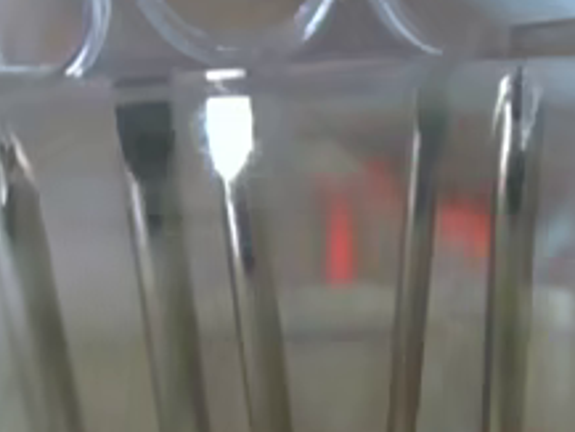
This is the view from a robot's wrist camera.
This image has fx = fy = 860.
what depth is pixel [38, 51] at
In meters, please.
roughly 0.324 m
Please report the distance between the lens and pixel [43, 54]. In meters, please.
roughly 0.324 m
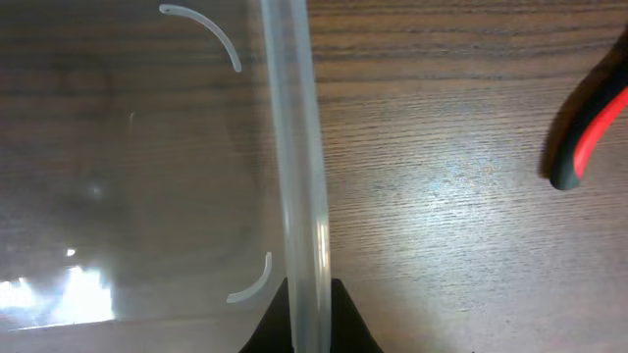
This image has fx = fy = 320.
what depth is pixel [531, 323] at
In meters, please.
roughly 0.240 m
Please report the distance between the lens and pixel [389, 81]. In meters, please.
roughly 0.149 m
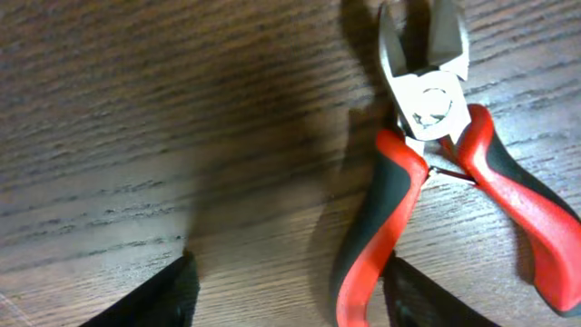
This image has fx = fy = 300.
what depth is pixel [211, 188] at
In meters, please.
roughly 0.083 m
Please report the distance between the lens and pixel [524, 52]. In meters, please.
roughly 0.067 m
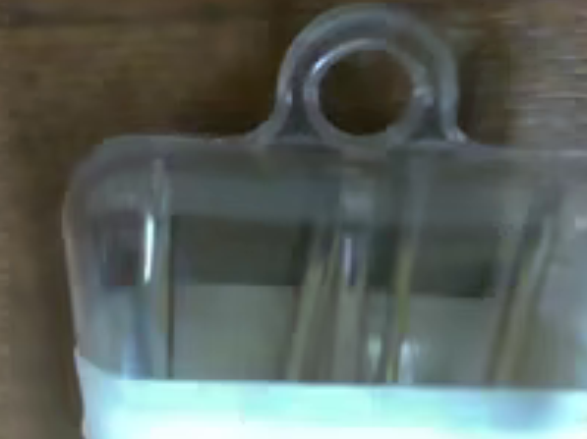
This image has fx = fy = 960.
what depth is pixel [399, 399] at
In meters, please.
roughly 0.113 m
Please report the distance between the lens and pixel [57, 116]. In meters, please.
roughly 0.136 m
